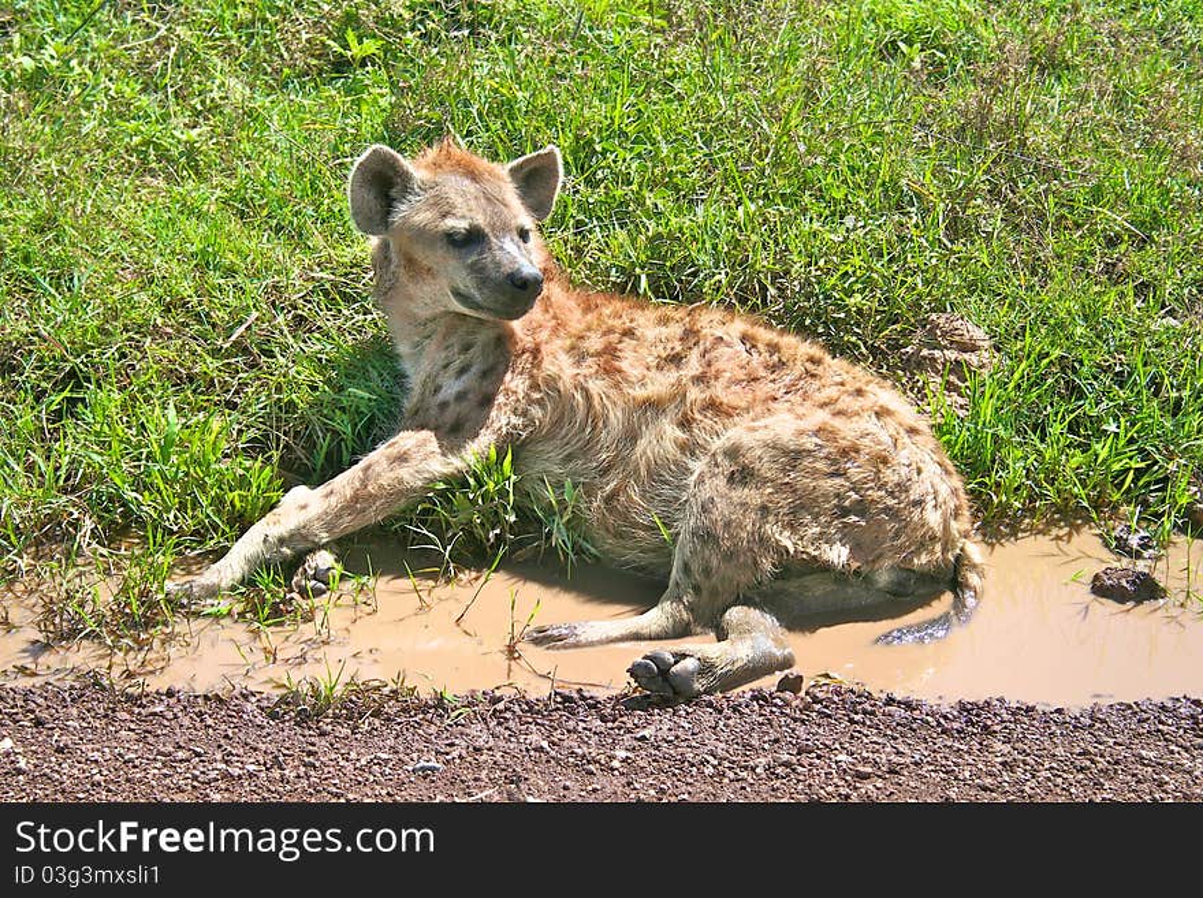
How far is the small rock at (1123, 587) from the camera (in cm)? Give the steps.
Opposite edges: (1089, 586), (1166, 590)
Real size ≈ 23.4 cm
Apparent size = √((1166 − 1089)² + (590 − 586)²) = 77 px
Focal length ≈ 1470 px
Depth = focal length × real size ÷ apparent size = 1470 × 23.4 ÷ 77 = 446.7 cm
